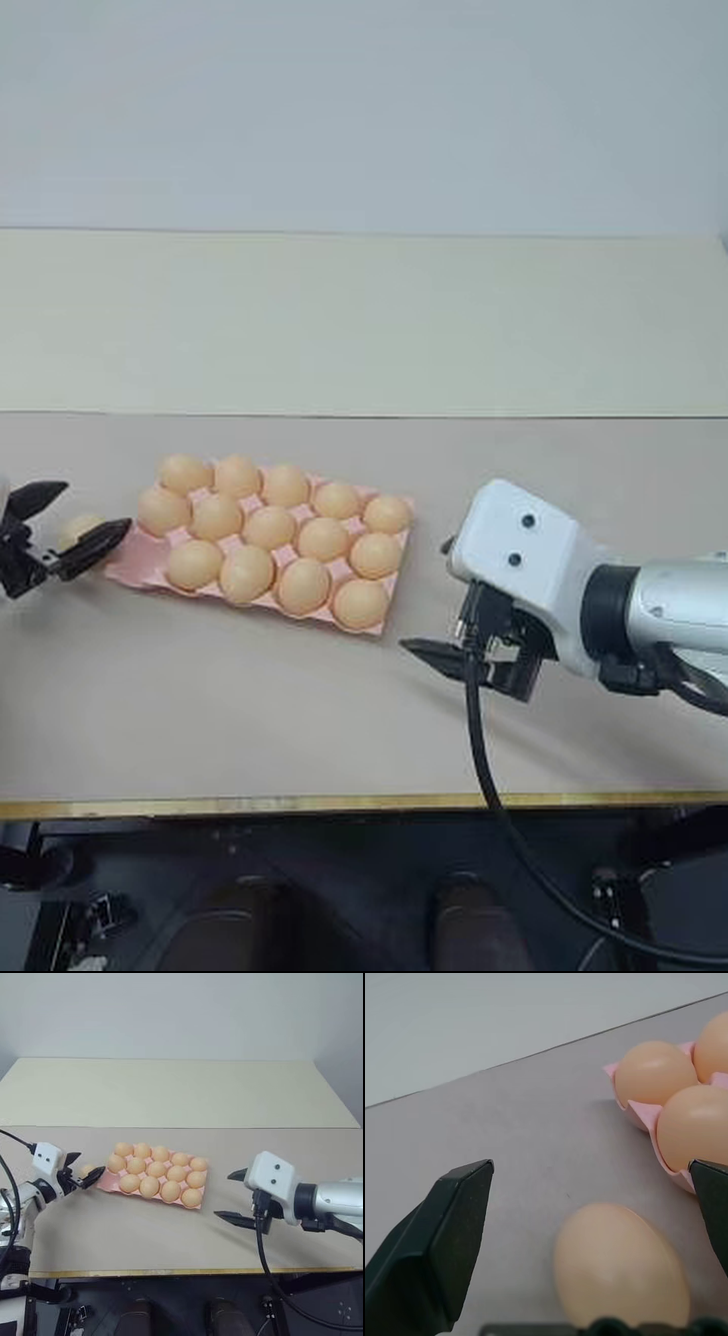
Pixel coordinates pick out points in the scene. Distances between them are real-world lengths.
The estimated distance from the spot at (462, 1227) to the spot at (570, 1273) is 34 millimeters.
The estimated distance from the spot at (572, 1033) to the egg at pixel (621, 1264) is 212 millimeters.
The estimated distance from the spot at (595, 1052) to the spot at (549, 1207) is 140 millimeters.
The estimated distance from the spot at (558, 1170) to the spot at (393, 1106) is 128 millimeters.
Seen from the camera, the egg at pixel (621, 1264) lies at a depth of 83 millimeters.
